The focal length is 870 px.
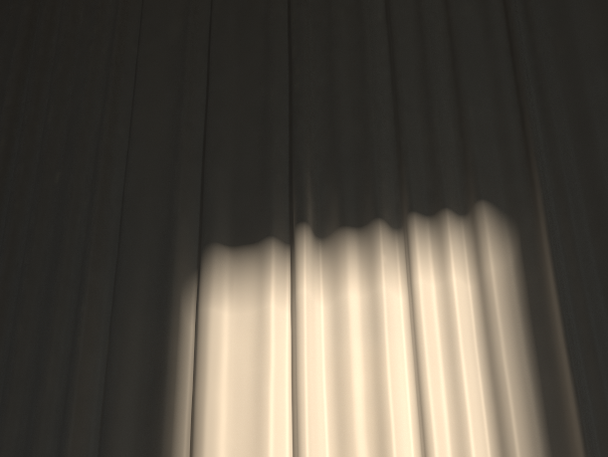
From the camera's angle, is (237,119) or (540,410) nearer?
(540,410)

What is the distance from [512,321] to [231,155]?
7.00 ft

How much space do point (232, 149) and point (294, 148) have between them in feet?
1.45

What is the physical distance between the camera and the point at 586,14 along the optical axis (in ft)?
18.3

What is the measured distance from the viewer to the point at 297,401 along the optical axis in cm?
450

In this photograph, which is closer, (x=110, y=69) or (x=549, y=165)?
(x=549, y=165)

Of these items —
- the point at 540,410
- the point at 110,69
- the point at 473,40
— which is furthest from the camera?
the point at 110,69

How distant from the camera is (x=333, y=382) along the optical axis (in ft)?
15.1

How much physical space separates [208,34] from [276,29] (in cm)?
54

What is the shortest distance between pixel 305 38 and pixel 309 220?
1446mm

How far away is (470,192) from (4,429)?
2979mm

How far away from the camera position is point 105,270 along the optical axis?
5491 millimetres

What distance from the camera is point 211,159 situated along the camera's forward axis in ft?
18.5

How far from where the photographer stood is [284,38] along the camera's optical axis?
20.4ft

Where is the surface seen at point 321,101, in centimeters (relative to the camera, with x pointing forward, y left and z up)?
(580, -12, 79)

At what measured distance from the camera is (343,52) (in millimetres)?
5943

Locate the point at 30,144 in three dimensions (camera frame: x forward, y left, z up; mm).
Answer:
(6236, 1873, 554)

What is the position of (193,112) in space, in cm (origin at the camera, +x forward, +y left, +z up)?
(602, 73, 75)

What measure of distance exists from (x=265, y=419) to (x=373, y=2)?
3.02m

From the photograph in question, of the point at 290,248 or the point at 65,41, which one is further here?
the point at 65,41

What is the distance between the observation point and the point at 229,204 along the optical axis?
5467 mm

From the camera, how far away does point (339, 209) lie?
5.21 m

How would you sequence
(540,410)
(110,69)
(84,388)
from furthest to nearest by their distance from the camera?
(110,69) → (84,388) → (540,410)
